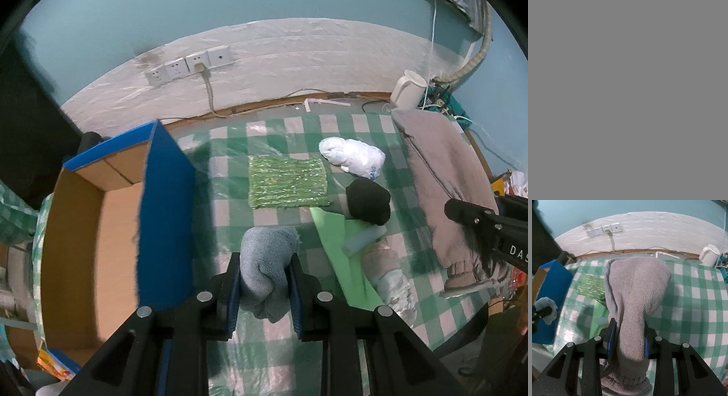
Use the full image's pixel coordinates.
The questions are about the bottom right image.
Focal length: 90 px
**Let me know the depth of the grey-brown fleece garment near (x=636, y=290). (Unit: cm) Roughly is fine. Leave out the unit.**
11

**Depth estimate for the blue cardboard box near (x=555, y=284), please. (Unit: cm) Roughly is fine. Leave out the unit.**
25

**For my depth test, please say which of pixel (x=647, y=331) and pixel (x=638, y=253) is the farther object.**
pixel (x=638, y=253)

**Going by depth from the camera, is pixel (x=571, y=273) the nearer one relative to pixel (x=626, y=366)? Yes or no?**
No

